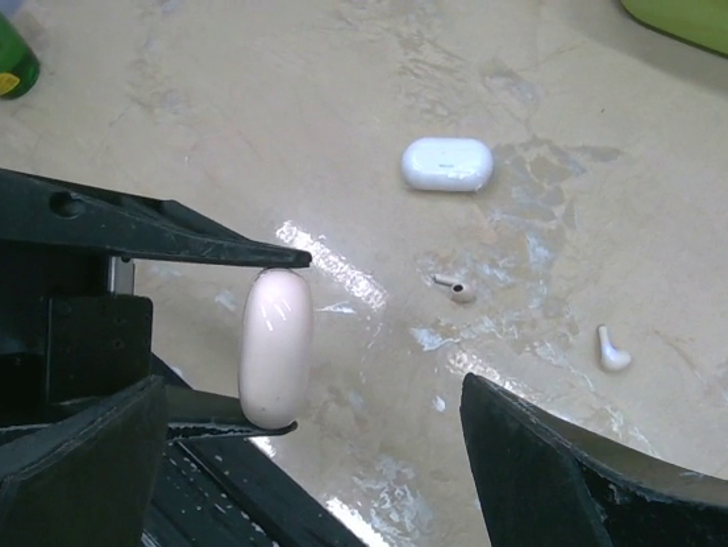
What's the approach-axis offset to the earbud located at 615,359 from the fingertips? 11.6 cm in the pointing direction.
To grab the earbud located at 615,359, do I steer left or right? From what I can see, right.
